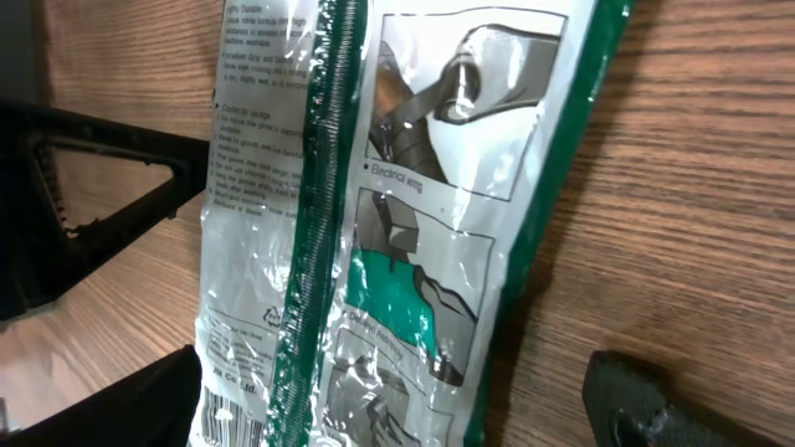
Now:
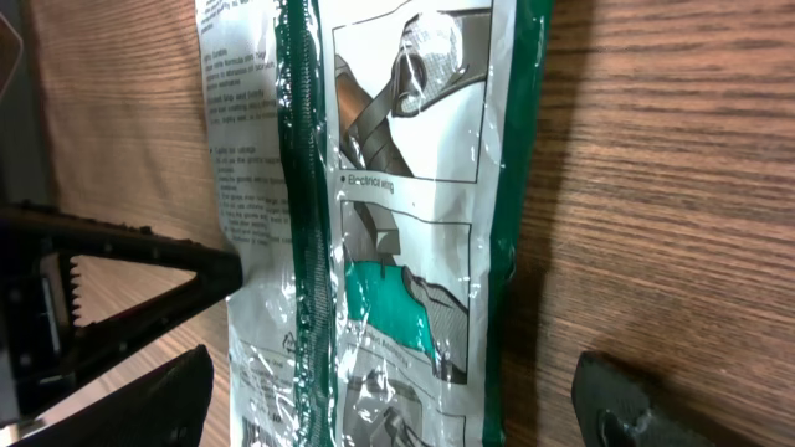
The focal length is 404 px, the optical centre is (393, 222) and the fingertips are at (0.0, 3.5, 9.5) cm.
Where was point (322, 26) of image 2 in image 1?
[371, 9]
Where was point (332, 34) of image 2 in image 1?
[382, 19]
